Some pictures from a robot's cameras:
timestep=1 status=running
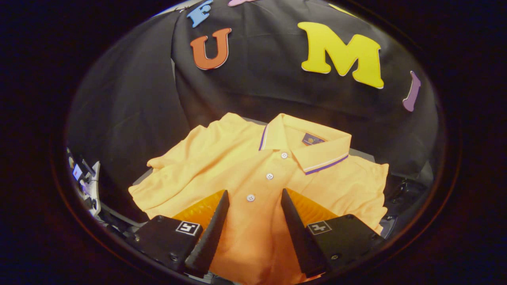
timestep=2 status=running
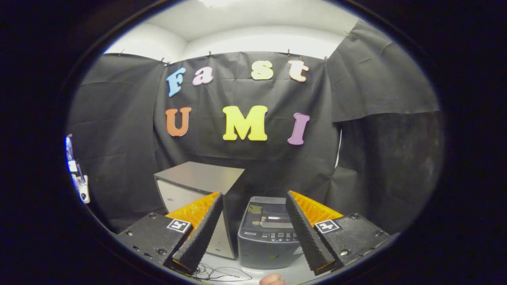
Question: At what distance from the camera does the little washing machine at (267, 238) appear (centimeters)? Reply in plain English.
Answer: I'd estimate 40.4 cm.

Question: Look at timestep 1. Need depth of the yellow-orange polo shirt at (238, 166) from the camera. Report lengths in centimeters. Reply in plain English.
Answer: I'd say 16.9 cm.

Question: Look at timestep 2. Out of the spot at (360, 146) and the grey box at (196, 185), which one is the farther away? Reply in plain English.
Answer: I think the spot at (360, 146).

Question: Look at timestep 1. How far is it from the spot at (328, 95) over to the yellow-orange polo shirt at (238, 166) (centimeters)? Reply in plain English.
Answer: ~51.2 cm

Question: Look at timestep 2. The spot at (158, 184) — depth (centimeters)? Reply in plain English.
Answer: About 45.7 cm from the camera.

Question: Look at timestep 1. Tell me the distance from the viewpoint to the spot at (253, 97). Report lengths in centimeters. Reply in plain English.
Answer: That's 60.8 cm.

